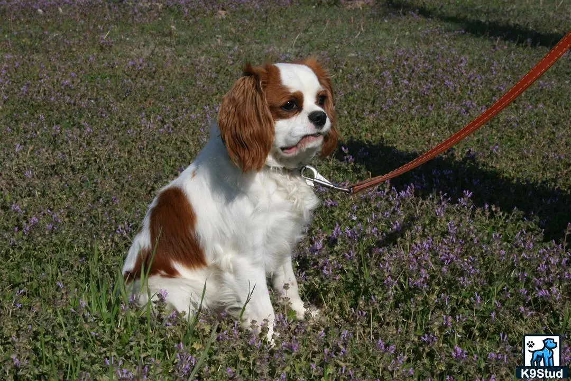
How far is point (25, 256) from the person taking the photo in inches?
163

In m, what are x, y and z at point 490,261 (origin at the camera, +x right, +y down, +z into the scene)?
(1.40, 0.49, 3.84)

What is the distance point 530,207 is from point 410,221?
121 cm

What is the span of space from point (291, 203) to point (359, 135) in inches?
136

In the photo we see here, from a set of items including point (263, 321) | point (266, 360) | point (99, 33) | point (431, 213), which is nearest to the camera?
point (266, 360)

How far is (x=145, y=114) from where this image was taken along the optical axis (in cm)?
738

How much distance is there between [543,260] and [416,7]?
13.9 metres

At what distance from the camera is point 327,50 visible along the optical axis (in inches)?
436

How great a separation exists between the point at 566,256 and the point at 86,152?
4621mm

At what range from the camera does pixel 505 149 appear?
6.23 m

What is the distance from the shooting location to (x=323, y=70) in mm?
3842

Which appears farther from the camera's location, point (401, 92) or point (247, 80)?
point (401, 92)

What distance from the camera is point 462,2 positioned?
17188 mm

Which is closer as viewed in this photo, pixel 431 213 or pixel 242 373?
pixel 242 373

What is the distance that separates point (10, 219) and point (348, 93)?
16.8 ft

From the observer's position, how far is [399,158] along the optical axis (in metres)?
6.02

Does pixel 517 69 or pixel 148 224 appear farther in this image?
pixel 517 69

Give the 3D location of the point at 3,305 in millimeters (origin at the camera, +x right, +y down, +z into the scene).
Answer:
(-1535, 624, 3061)

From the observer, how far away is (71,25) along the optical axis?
40.3ft

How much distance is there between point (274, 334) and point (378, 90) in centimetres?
578

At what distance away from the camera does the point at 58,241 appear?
4086 millimetres

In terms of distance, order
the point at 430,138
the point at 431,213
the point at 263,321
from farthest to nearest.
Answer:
the point at 430,138, the point at 431,213, the point at 263,321

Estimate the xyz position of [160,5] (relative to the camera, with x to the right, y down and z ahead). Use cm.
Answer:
(-326, -483, 1467)
